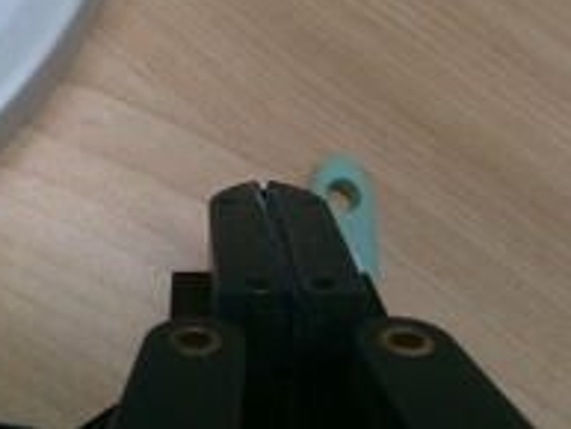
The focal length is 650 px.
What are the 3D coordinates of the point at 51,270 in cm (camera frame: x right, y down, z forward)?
(-4.7, 1.1, 12.6)

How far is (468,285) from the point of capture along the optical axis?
14.3cm

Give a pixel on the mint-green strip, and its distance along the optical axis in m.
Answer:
[350,202], 0.145 m

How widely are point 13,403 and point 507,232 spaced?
11.0 cm

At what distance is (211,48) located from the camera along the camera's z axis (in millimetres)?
147

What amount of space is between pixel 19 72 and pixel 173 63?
0.04m

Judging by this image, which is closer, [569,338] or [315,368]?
[315,368]

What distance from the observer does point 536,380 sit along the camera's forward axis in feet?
0.46

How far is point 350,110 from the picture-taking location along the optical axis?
14.9cm

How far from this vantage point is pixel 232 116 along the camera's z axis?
0.14m

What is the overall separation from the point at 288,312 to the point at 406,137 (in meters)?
0.08

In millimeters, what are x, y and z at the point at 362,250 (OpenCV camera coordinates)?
(16, 7, 139)

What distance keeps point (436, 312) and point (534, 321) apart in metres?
0.02

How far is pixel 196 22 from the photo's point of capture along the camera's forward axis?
0.15 metres

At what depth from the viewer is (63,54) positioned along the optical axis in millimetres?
133

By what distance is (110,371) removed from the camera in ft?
0.41

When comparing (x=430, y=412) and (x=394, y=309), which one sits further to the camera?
(x=394, y=309)

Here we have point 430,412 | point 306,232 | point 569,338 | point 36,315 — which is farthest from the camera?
point 569,338
